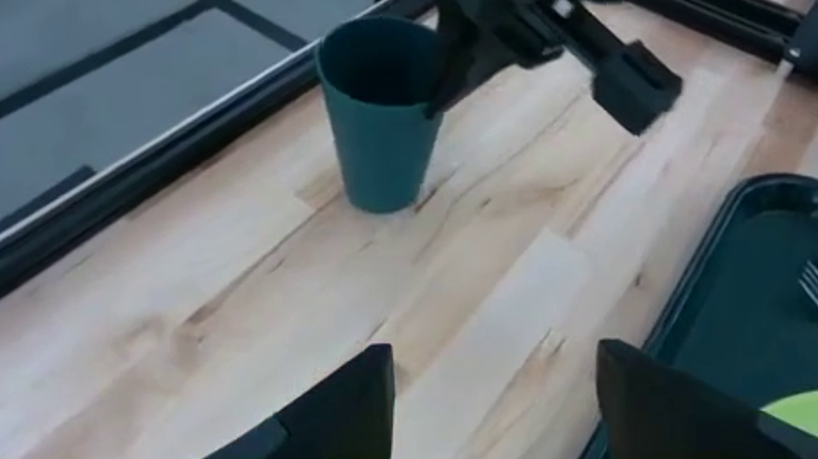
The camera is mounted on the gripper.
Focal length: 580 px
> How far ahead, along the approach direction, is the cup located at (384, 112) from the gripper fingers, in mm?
234 millimetres in the pointing direction.
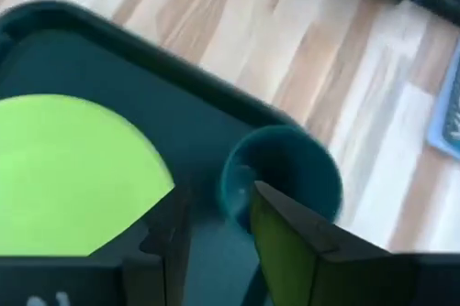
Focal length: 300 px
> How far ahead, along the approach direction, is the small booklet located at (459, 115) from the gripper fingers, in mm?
245 millimetres in the pointing direction.
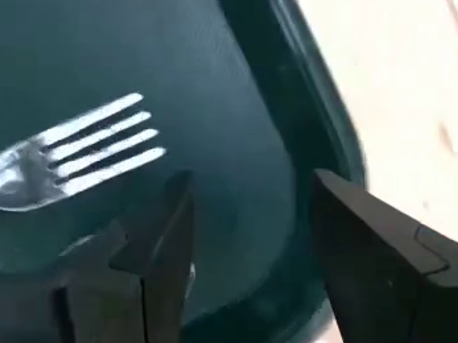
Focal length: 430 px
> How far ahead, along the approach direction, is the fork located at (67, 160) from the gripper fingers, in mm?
47 millimetres in the pointing direction.
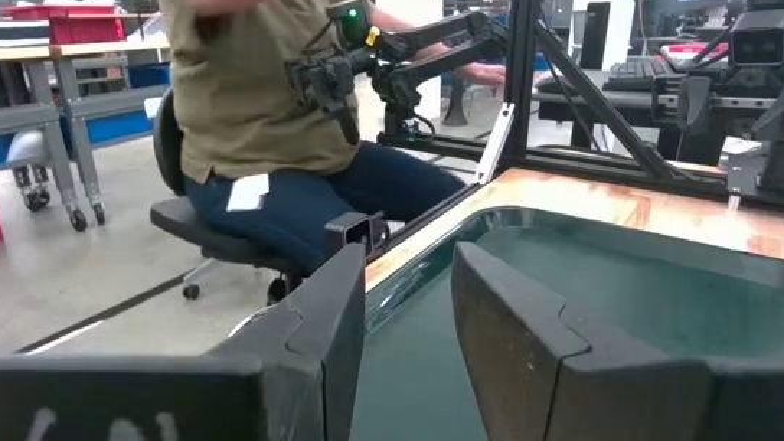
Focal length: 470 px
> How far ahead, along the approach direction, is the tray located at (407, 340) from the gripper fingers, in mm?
219 millimetres in the pointing direction.
